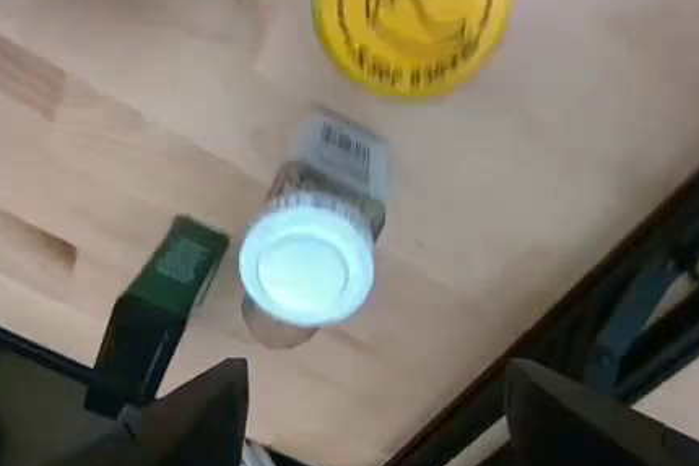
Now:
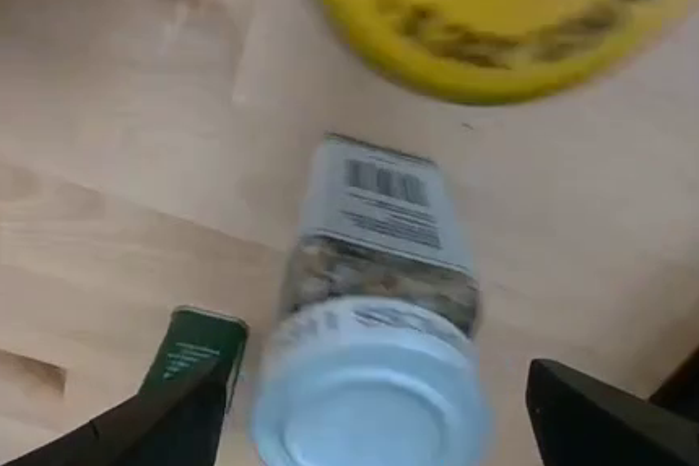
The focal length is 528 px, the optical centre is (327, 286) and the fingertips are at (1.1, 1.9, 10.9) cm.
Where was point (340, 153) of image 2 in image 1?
[320, 118]
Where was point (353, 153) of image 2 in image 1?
[329, 120]
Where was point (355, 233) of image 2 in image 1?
[319, 164]
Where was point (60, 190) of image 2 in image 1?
[112, 107]
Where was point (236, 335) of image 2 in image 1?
[220, 242]
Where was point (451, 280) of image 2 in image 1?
[369, 198]
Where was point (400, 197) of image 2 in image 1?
[353, 152]
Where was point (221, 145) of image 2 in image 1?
[239, 98]
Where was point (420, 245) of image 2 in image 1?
[357, 181]
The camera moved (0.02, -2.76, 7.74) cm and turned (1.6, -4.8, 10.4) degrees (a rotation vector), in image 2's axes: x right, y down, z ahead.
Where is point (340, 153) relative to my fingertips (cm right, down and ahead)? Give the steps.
Match in image 1: (320, 118)
Lens distortion: small, but the parallax is too slight for a reliable depth
Estimated depth: about 16.6 cm
Right of the camera = (x - centre x) * depth / focal length = (340 - 327) * 16.6 / 528 = 0.4 cm
Down from the camera = (y - centre y) * depth / focal length = (153 - 286) * 16.6 / 528 = -4.2 cm
Offset = (right, down, depth) - fingertips = (0.4, -4.2, 16.6) - (1.1, 1.9, 10.9) = (-0.7, -6.1, 5.7) cm
Between the fingers? no
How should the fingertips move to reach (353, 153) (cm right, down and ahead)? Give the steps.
Match in image 1: (329, 120)
Lens distortion: small, but the parallax is too slight for a reliable depth
Estimated depth: about 16.8 cm
Right of the camera = (x - centre x) * depth / focal length = (353 - 327) * 16.8 / 528 = 0.8 cm
Down from the camera = (y - centre y) * depth / focal length = (153 - 286) * 16.8 / 528 = -4.2 cm
Offset = (right, down, depth) - fingertips = (0.8, -4.2, 16.8) - (1.1, 1.9, 10.9) = (-0.3, -6.1, 5.9) cm
Between the fingers? no
